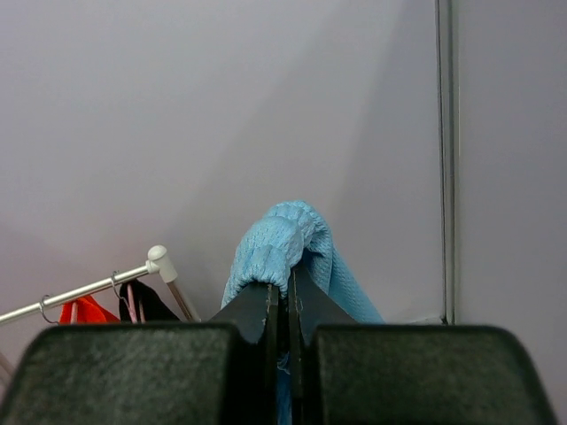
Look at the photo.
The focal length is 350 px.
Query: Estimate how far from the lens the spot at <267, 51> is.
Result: Roughly 63.1 centimetres.
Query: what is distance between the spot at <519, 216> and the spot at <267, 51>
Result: It's about 52.6 centimetres.
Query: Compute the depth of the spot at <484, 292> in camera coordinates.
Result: It's about 75.6 centimetres away.
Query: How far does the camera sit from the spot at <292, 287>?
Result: That's 10.4 centimetres.
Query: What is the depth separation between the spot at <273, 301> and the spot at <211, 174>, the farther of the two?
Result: Looks like 63.6 centimetres.
